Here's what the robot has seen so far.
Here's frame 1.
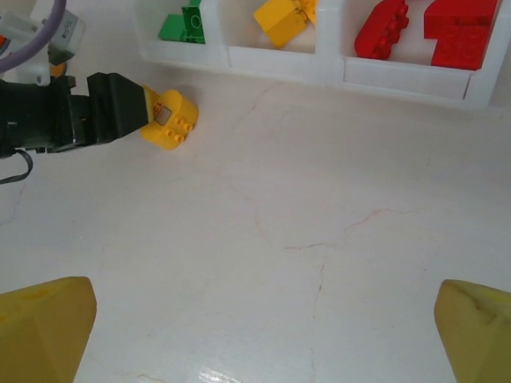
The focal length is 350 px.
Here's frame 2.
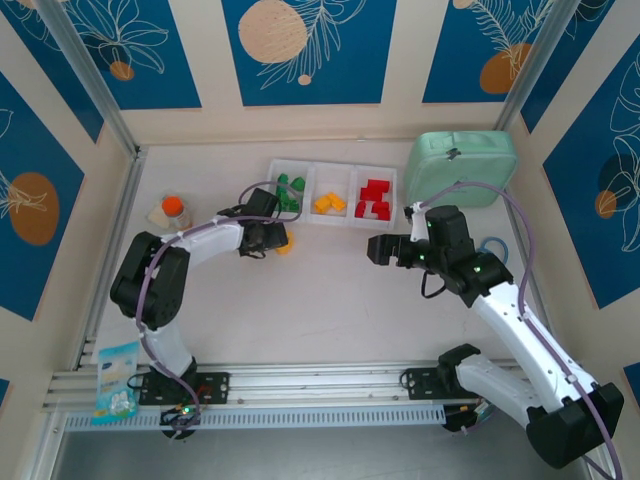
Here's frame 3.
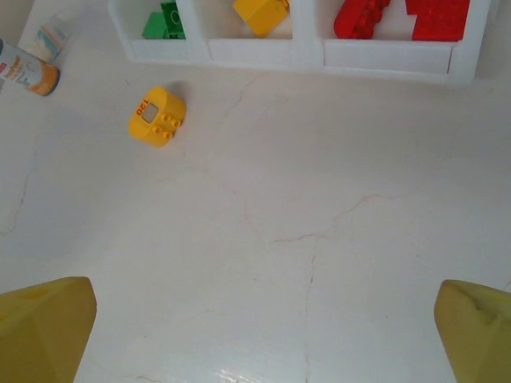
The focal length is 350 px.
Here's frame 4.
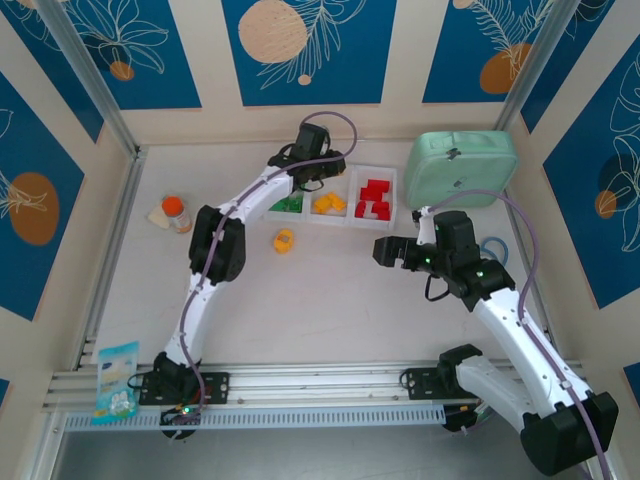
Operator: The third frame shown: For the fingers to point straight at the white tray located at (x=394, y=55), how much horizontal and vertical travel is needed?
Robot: right 3.6 inches and up 1.4 inches
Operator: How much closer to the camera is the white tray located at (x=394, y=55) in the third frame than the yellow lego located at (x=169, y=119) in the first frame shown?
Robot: 4.9 inches
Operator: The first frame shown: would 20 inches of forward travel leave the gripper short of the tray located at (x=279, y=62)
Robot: no
